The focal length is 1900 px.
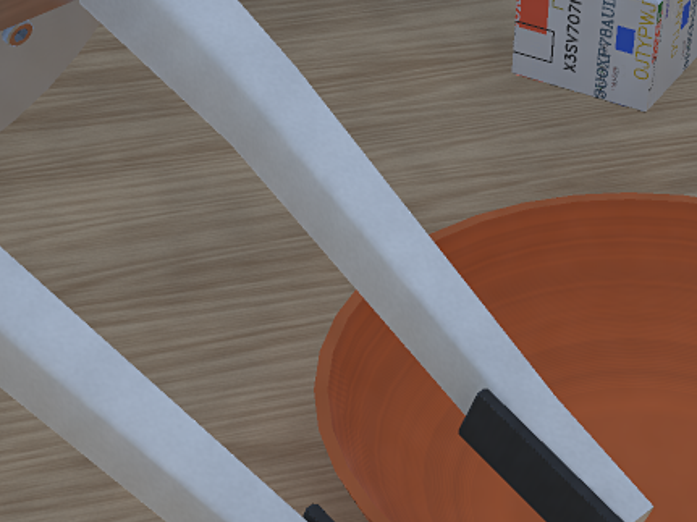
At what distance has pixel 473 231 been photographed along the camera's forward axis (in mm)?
469

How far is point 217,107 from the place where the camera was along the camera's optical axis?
0.273m

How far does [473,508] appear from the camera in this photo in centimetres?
43.6

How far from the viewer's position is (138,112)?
586mm

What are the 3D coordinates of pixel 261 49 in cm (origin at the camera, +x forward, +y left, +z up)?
(27.2, 1.2, 3.0)

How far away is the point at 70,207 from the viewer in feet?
1.783

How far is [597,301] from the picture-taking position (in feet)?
1.572

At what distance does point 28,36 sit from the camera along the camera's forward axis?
292mm

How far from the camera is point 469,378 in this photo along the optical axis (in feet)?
0.814

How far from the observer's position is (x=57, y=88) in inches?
23.54
